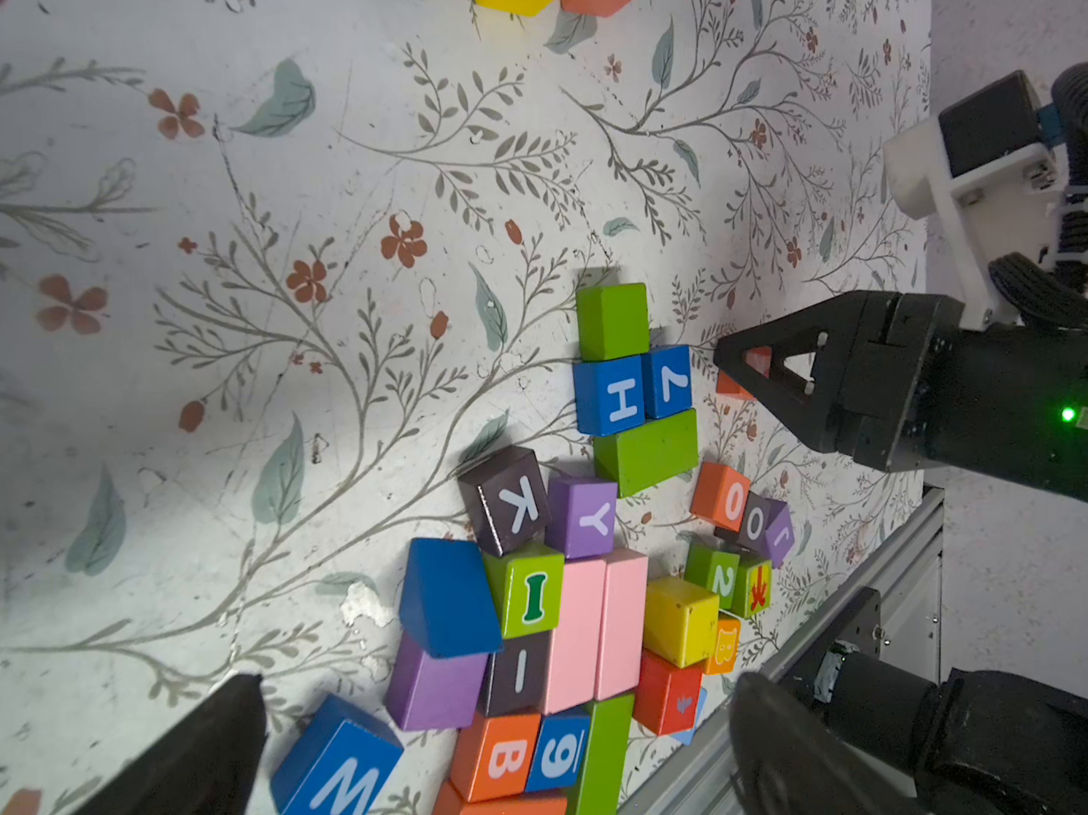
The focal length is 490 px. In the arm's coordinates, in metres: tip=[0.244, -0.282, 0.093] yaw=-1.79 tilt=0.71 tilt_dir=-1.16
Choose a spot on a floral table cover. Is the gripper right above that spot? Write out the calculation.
Floral table cover: at (230, 229)
Spot straight below the gripper: (364, 554)
Gap right in the image ≈ -0.038 m
Gap up in the image ≈ 0.100 m
Image right, in the arm's axes = (cos(yaw), sin(yaw)) = (cos(-1.79), sin(-1.79)) = (-0.217, -0.976)
Image up, in the arm's axes = (-sin(yaw), cos(yaw)) = (0.976, -0.217)
Move = gap right * image right + gap up * image up = -0.038 * (-0.217, -0.976) + 0.100 * (0.976, -0.217) = (0.106, 0.015) m
Goal = tip + move = (0.244, -0.282) + (0.106, 0.015) = (0.350, -0.267) m
Distance to move = sqrt(0.106^2 + 0.015^2) = 0.107 m
Lined up (within 0.02 m)? 0.107 >= 0.02, so no
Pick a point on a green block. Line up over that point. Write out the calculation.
Green block: at (653, 451)
Spot straight below the gripper: (364, 554)
Gap right in the image ≈ 0.137 m
Gap up in the image ≈ 0.026 m
Image right, in the arm's axes = (cos(yaw), sin(yaw)) = (cos(-1.79), sin(-1.79)) = (-0.217, -0.976)
Image up, in the arm's axes = (-sin(yaw), cos(yaw)) = (0.976, -0.217)
Move = gap right * image right + gap up * image up = 0.137 * (-0.217, -0.976) + 0.026 * (0.976, -0.217) = (-0.004, -0.139) m
Goal = tip + move = (0.244, -0.282) + (-0.004, -0.139) = (0.240, -0.421) m
Distance to move = sqrt((-0.004)^2 + (-0.139)^2) = 0.139 m
Lined up already (within 0.02 m)? 0.139 >= 0.02, so no
